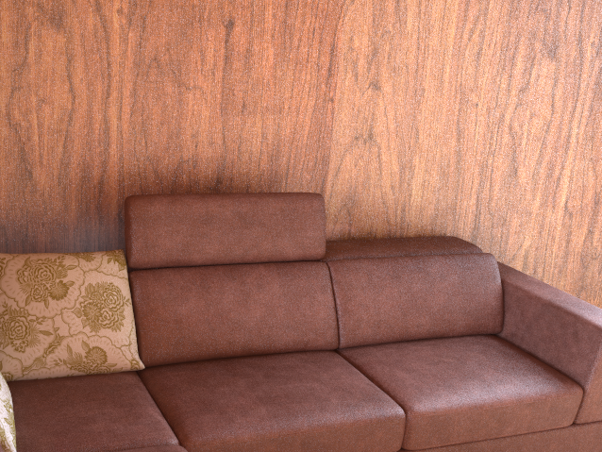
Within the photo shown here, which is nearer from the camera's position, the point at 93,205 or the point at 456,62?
the point at 93,205

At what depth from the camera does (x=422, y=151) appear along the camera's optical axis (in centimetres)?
299

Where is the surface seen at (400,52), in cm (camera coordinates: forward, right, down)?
(285, 33, -58)

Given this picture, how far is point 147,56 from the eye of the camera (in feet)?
8.17

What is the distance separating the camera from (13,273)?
219cm

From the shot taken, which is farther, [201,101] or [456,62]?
[456,62]

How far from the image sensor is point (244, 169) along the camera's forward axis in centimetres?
272

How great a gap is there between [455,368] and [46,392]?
1.18 m

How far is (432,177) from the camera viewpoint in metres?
3.04

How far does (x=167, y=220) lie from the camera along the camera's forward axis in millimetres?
2403

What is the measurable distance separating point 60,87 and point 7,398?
3.14 feet

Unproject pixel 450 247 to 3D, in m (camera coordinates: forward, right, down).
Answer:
(2.92, 0.52, 0.08)

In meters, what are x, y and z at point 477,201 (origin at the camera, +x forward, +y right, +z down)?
(3.15, 0.65, -0.09)

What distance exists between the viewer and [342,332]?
258cm

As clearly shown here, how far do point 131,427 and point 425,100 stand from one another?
1572mm

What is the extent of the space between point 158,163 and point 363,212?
77 centimetres

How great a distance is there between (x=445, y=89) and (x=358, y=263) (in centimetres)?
74

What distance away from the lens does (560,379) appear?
8.24 ft

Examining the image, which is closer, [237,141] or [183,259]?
[183,259]

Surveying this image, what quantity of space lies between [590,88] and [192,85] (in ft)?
5.13

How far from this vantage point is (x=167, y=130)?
257 cm

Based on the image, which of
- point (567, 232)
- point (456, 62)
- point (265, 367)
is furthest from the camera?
point (567, 232)

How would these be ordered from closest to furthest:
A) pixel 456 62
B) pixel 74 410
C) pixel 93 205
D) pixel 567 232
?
1. pixel 74 410
2. pixel 93 205
3. pixel 456 62
4. pixel 567 232
